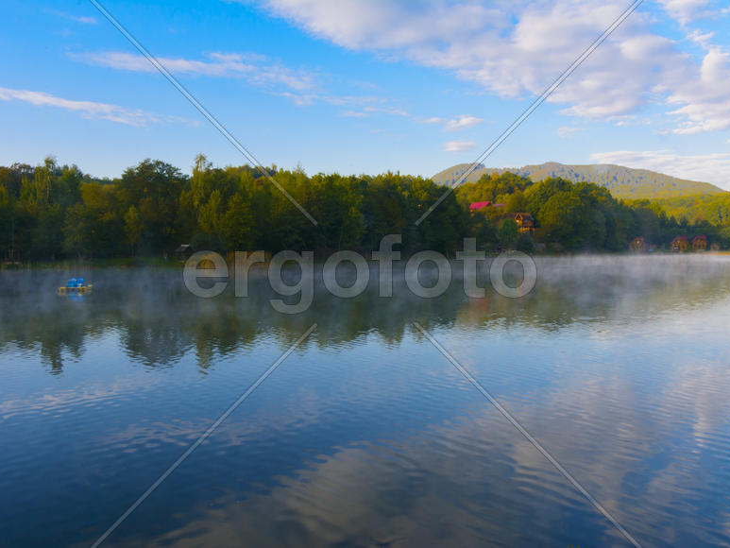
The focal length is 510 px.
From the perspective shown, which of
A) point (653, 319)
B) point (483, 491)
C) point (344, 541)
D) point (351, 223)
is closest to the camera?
point (344, 541)

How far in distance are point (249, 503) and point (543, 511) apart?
4976 mm

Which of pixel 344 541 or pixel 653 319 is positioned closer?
pixel 344 541

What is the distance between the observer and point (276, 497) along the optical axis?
29.6 ft

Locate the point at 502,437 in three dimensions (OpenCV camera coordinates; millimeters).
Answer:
(3138, 3731, 11559)

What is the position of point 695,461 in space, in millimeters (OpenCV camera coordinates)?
(6654, 3775, 10220)

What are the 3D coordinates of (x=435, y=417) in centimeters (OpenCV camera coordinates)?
(182, 368, 1305)

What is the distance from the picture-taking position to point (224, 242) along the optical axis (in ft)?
229

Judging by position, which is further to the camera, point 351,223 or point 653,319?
point 351,223

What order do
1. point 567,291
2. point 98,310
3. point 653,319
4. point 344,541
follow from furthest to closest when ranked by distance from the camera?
point 567,291, point 98,310, point 653,319, point 344,541

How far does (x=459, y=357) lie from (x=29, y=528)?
48.0 feet

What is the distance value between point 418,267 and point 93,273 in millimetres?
45465

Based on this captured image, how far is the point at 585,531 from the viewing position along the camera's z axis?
7813 millimetres

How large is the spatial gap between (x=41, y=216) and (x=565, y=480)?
7875 cm

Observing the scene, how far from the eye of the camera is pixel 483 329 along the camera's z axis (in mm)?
25900

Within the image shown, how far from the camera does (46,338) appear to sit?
2447 centimetres

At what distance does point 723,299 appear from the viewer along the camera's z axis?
36.8m

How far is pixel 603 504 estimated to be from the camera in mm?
8621

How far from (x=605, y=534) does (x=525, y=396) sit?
699 centimetres

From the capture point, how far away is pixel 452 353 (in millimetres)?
20356

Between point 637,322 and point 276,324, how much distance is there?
19504 millimetres

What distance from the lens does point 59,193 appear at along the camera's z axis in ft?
262

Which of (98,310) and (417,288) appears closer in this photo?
(98,310)
